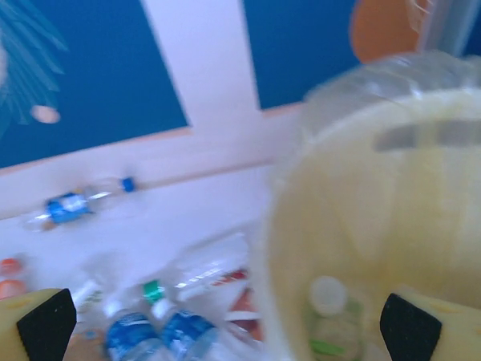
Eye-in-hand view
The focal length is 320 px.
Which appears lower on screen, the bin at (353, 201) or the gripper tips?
the gripper tips

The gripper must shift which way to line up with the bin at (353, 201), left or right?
right

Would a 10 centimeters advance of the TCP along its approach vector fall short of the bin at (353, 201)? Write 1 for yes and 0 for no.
1

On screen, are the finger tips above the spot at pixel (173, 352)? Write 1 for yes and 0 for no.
1

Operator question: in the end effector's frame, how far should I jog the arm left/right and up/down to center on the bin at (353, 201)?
right: 12.1 centimeters, down: 7.0 centimeters

